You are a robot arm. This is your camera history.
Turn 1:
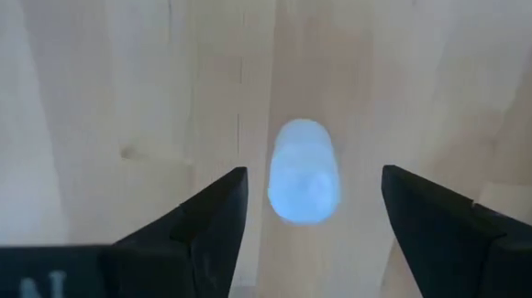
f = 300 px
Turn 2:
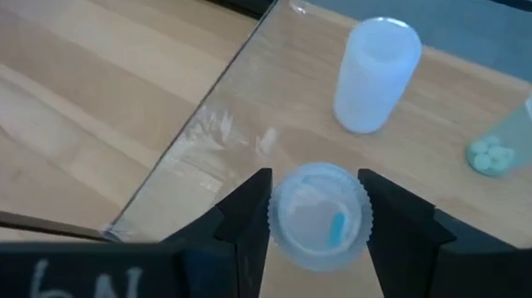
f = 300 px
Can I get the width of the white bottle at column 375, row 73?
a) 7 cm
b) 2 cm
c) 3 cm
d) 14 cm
c) 3 cm
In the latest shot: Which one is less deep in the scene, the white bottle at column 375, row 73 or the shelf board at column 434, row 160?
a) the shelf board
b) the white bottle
b) the white bottle
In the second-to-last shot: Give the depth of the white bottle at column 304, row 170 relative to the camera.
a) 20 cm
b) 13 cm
b) 13 cm
